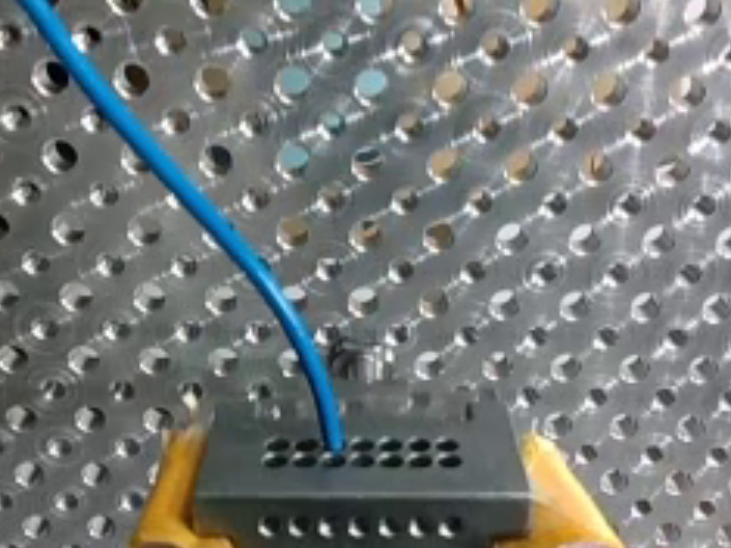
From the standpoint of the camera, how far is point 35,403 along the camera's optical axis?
0.274 m

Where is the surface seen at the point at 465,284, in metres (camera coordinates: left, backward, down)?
(-0.028, -0.263, 0.003)

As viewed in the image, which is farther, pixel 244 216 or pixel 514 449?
pixel 244 216

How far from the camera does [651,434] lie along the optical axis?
0.935 feet

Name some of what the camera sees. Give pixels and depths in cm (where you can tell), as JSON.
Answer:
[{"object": "connector", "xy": [362, 471], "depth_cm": 11.5}, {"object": "blue cable", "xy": [129, 126]}]

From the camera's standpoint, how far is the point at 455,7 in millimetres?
235

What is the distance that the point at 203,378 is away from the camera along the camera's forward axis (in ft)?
0.893

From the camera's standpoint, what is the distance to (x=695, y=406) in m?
0.282

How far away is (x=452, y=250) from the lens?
25.9 centimetres

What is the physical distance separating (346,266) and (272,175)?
33 millimetres

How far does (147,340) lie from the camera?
0.875 feet

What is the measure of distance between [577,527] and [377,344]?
159mm

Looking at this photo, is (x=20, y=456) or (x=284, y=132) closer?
(x=284, y=132)

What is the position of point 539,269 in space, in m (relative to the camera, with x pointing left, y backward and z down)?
(-0.049, -0.266, -0.001)

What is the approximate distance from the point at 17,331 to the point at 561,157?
15.8 centimetres

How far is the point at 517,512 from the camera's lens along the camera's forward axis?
0.365 ft

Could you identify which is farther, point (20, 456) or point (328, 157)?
point (20, 456)

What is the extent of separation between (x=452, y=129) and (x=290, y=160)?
0.141 ft
